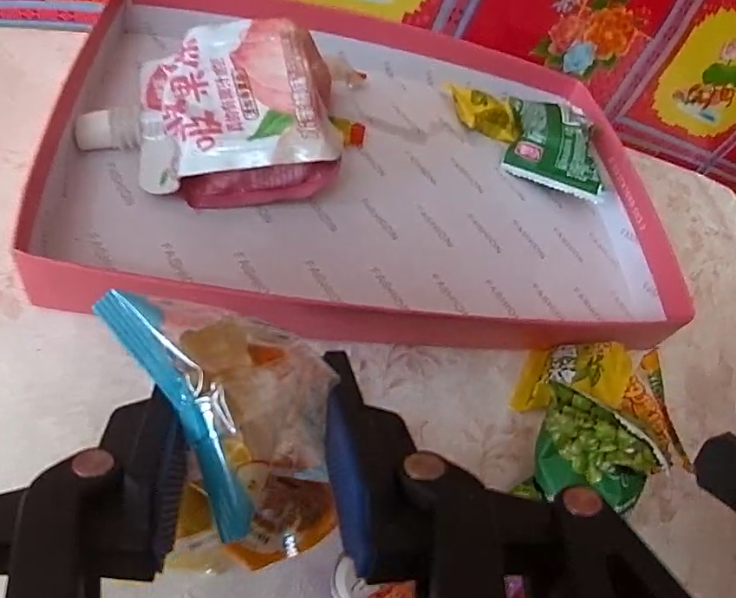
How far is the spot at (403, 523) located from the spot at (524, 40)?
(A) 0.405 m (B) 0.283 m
(B) 0.283 m
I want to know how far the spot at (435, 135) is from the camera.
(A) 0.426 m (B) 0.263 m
(B) 0.263 m
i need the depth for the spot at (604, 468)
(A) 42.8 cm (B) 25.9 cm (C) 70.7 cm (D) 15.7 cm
(D) 15.7 cm
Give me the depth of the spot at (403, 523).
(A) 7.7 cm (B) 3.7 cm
(A) 7.7 cm
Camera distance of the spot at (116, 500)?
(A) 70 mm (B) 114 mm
(A) 70 mm
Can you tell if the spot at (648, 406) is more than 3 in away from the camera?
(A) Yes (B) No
(A) Yes
